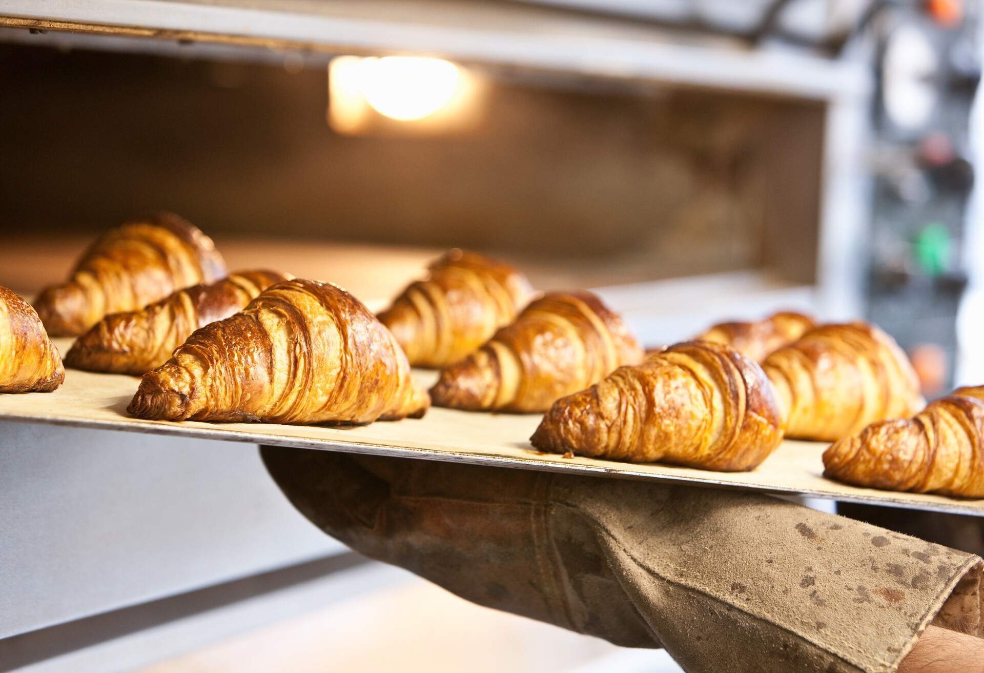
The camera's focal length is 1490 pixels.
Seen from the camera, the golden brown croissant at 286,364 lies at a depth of 65.4 cm.
